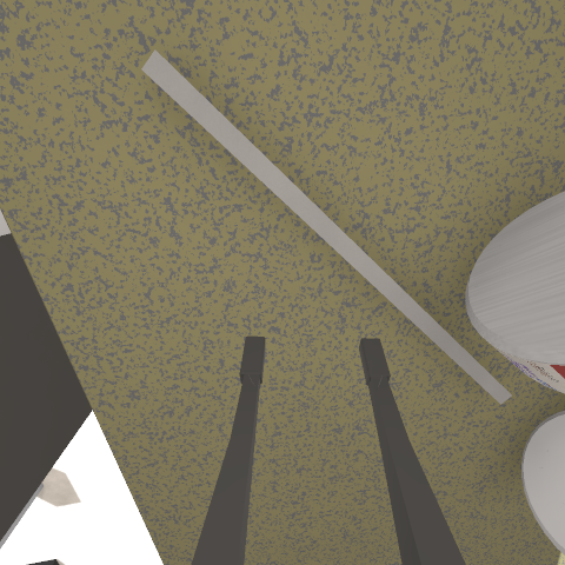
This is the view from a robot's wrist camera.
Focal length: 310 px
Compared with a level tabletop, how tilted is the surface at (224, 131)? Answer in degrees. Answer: 0
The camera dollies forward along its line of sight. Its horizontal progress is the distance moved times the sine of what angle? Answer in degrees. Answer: 20
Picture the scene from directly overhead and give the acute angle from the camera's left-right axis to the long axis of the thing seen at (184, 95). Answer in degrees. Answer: 42
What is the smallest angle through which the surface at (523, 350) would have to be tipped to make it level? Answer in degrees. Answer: 76
